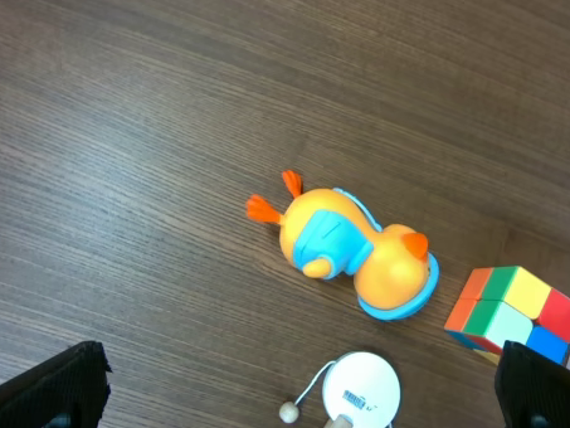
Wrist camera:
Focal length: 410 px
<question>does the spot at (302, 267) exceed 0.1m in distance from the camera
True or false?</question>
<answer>True.</answer>
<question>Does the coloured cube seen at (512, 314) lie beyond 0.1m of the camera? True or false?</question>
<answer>True.</answer>
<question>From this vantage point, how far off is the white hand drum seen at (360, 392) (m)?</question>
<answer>0.252m.</answer>
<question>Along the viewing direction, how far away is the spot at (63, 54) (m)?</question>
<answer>0.284m.</answer>
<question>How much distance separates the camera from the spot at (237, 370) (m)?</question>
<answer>0.257m.</answer>
